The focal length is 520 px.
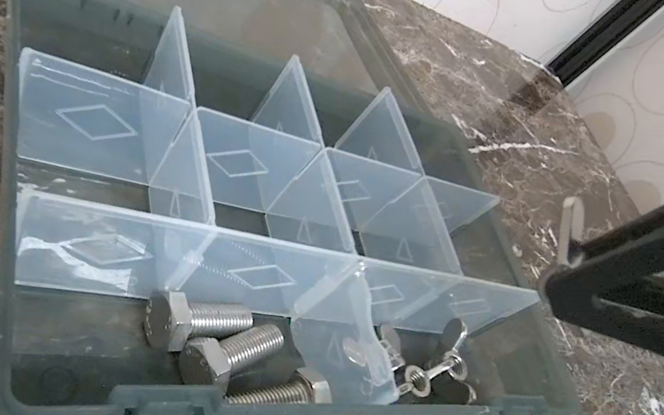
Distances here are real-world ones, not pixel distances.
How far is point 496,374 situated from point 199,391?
0.232 meters

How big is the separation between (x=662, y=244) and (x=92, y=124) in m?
0.214

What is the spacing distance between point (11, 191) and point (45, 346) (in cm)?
6.1

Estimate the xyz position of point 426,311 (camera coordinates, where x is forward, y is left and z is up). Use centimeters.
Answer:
(31.4, -5.1, -5.7)

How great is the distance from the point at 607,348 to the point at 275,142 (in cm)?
36.0

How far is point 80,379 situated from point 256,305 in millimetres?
92

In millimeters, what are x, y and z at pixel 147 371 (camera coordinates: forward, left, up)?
(209, 79, -66)

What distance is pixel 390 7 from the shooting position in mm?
617

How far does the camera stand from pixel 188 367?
211 millimetres

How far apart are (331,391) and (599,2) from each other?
0.756 meters

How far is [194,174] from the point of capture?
22.0 centimetres

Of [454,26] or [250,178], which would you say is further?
[454,26]

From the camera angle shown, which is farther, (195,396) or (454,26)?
(454,26)

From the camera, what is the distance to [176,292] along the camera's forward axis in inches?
8.87

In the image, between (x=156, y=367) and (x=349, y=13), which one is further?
(x=349, y=13)

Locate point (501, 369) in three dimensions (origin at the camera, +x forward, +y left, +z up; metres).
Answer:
(0.343, -0.101, -0.096)

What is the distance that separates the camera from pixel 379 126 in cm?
35.5

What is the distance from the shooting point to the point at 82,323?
201 millimetres

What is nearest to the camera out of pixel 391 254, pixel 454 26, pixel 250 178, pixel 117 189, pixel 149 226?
pixel 149 226

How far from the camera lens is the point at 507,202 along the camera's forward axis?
1.724ft

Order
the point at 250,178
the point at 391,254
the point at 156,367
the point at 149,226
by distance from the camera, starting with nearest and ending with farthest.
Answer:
the point at 149,226, the point at 156,367, the point at 250,178, the point at 391,254

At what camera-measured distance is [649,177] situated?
0.798 metres

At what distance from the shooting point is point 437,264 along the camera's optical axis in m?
0.303
